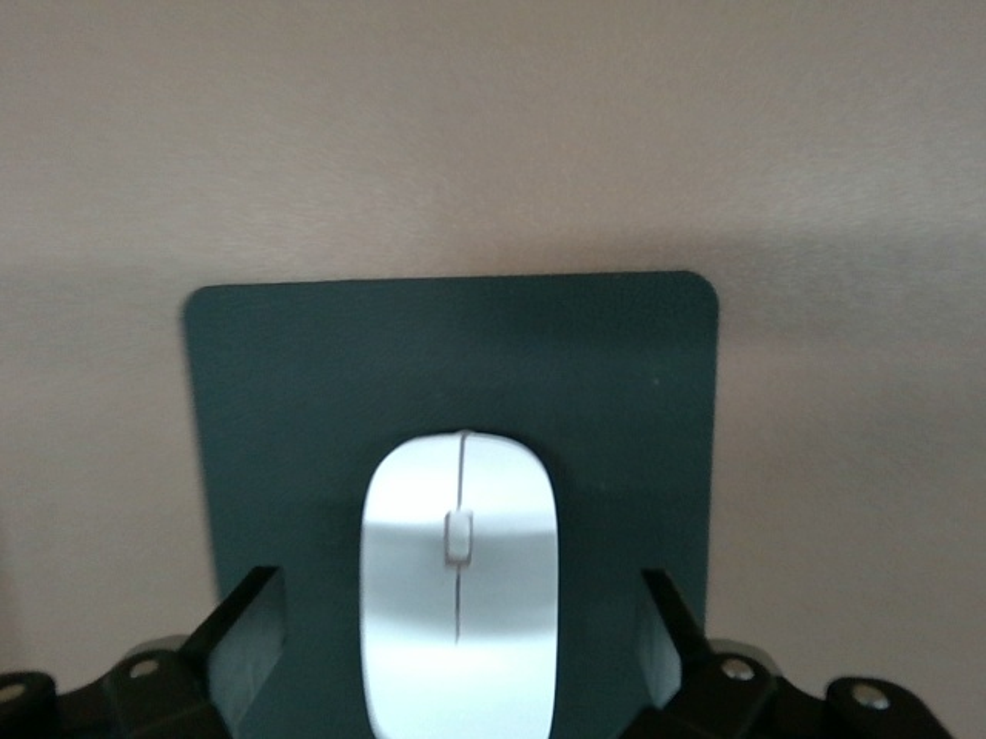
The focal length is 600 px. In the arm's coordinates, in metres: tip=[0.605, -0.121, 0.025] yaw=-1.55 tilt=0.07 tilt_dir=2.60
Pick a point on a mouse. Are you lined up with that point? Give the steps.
Mouse: pixel (459, 582)
Where the gripper would land: (462, 593)
Error right in the picture ≈ -0.001 m
Error up in the picture ≈ 0.003 m
Picture right, in the arm's axes = (cos(yaw), sin(yaw)) = (cos(-1.55), sin(-1.55)) = (0.021, -1.000)
Picture up, in the arm's axes = (-sin(yaw), cos(yaw)) = (1.000, 0.021)
Move = error right × picture right + error up × picture up = -0.001 × (0.021, -1.000) + 0.003 × (1.000, 0.021) = (0.003, 0.001) m
Target = tip + move = (0.605, -0.121) + (0.003, 0.001) = (0.608, -0.120) m
Length of the move = √(0.003² + 0.001²) = 0.003 m
Lined up (within 0.02 m)? 0.003 < 0.02, so yes
